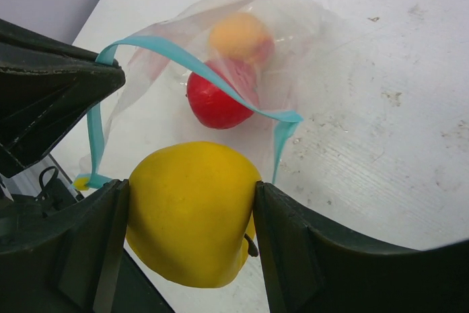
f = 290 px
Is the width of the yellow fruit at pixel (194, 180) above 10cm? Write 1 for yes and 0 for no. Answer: 0
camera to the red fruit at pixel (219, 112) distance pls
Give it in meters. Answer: I'd say 0.296m.
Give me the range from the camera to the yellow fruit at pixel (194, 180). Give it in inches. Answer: Depth: 5.1in.
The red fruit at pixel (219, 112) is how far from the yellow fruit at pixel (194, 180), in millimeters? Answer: Roughly 176mm.
